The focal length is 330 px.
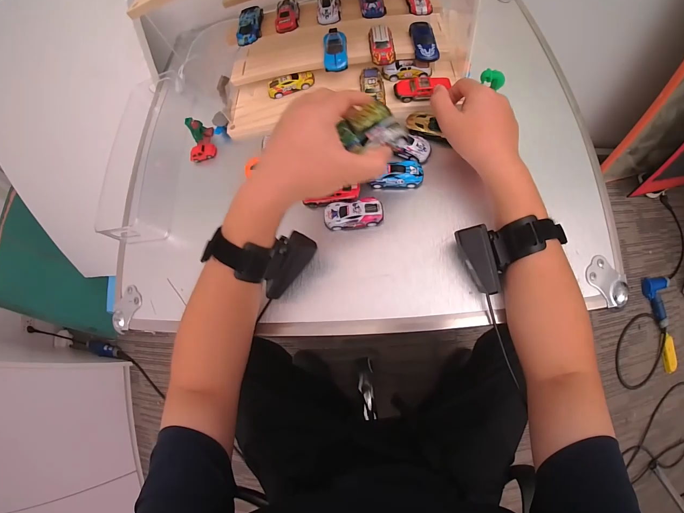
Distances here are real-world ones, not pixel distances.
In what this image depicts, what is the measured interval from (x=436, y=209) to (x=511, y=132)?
0.122 metres

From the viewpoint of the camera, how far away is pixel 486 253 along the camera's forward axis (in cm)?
30.1

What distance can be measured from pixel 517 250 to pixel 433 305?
105 millimetres

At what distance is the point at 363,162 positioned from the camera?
28.1cm

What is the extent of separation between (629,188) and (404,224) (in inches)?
51.17

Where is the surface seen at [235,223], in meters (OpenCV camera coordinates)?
(-0.093, -0.029, 0.279)

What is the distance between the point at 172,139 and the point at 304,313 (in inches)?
14.19

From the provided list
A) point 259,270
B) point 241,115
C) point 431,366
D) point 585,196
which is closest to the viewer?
point 259,270

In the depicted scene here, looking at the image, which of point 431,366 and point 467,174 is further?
point 431,366

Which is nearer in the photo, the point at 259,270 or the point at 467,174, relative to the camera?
the point at 259,270

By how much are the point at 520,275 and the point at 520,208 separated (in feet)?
0.210

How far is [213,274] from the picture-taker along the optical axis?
11.07 inches

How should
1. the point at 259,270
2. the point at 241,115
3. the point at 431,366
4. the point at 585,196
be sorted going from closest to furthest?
the point at 259,270 → the point at 585,196 → the point at 241,115 → the point at 431,366

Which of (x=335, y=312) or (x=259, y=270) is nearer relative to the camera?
(x=259, y=270)

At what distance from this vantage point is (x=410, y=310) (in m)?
0.344

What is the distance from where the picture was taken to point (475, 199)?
362 mm

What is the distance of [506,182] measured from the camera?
0.929 feet

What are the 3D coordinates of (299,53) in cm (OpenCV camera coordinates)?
(-6.3, -28.3, 39.8)

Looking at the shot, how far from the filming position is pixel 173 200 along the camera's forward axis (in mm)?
433

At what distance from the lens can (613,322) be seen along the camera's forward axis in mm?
894

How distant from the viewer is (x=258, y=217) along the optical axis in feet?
0.910

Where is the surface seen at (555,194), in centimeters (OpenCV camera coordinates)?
(26.4, -7.7, 34.4)

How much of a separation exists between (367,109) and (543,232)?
0.692 ft
